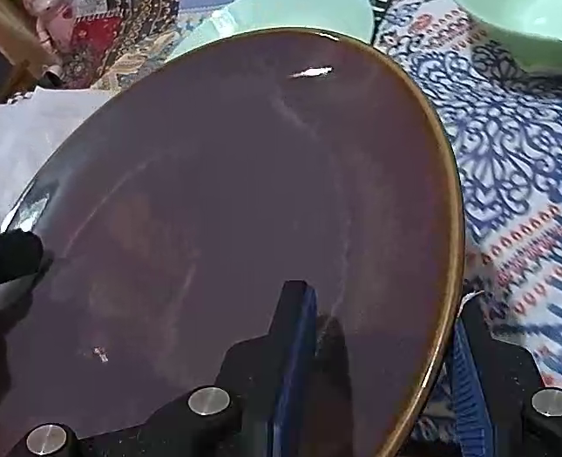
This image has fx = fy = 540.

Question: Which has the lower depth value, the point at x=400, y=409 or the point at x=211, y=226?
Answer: The point at x=400, y=409.

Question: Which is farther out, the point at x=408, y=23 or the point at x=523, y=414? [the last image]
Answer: The point at x=408, y=23.

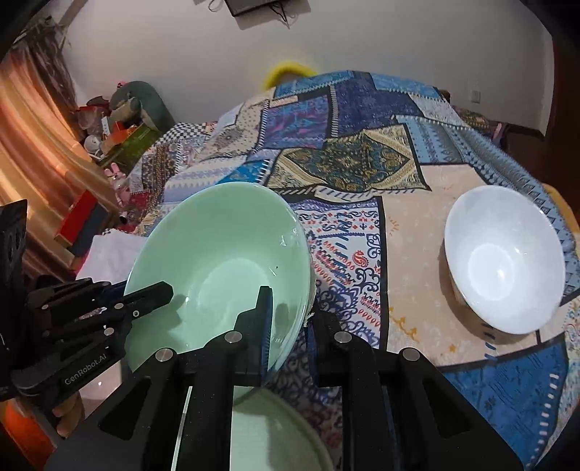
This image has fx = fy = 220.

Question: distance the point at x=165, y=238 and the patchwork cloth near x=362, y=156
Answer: 32.4 cm.

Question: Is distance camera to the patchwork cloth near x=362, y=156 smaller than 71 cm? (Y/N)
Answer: Y.

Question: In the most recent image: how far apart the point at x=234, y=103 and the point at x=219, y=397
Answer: 159.3 cm.

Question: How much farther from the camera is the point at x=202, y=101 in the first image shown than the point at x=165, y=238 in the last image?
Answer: 3.2 cm.

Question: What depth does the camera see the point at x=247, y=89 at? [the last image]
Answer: 118.3 cm.

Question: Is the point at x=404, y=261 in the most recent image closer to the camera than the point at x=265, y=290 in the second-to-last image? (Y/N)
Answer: N.

